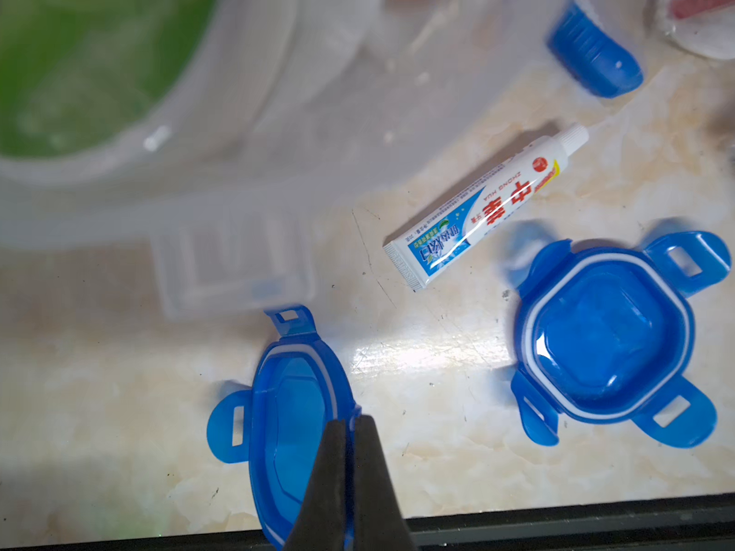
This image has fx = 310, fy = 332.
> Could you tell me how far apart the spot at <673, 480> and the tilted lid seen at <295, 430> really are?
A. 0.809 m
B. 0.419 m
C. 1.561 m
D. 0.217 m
D
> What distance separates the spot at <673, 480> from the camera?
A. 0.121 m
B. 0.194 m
B
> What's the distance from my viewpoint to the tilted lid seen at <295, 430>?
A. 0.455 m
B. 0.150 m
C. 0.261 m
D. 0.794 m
B
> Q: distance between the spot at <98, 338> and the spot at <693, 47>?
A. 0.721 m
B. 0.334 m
B
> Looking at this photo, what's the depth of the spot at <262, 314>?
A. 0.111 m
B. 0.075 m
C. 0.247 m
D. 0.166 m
D
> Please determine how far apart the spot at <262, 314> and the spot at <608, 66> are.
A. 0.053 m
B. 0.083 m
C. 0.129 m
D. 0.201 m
D
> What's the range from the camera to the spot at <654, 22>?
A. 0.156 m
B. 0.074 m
A
